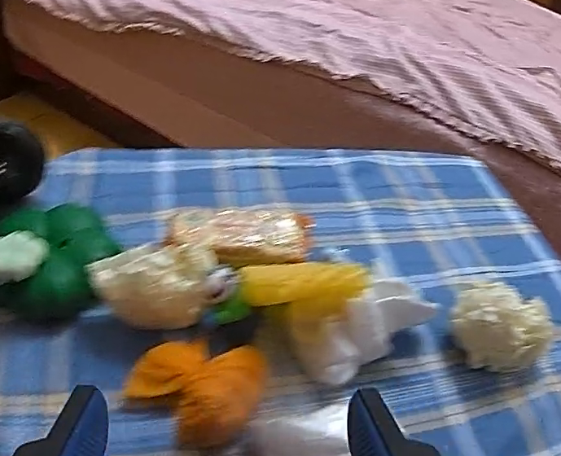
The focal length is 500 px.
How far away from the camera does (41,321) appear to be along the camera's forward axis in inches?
10.72

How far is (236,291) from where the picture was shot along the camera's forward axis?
0.896 feet

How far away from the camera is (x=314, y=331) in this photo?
0.881 ft

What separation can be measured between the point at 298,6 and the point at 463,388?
3.233ft

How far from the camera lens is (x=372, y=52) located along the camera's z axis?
91.0cm

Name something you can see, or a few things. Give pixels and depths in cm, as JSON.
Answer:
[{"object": "orange wad", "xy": [212, 385], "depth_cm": 23.0}, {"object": "green wad", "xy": [57, 271], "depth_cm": 27.1}, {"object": "white crumpled bag", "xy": [301, 446], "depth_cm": 21.3}, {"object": "cream paper ball", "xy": [501, 328], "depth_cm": 26.3}, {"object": "pink cover", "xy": [322, 15], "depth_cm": 101.6}, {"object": "yellow wrapper", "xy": [305, 283], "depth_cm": 25.7}]

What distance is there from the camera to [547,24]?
1502 mm

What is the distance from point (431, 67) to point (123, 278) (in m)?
0.785

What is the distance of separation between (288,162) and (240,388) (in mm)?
247

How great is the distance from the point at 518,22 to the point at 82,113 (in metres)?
1.417

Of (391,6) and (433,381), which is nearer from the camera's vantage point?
(433,381)

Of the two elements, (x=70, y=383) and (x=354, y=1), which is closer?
(x=70, y=383)

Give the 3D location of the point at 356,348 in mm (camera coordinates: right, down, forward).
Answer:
(41, 64, 261)

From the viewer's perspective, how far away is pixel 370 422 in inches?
4.00

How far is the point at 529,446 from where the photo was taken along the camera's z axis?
0.249 m

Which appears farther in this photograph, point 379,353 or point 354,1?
point 354,1

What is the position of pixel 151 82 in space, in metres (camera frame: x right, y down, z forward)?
(-0.312, -0.363, 1.171)

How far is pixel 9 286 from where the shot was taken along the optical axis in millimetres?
260
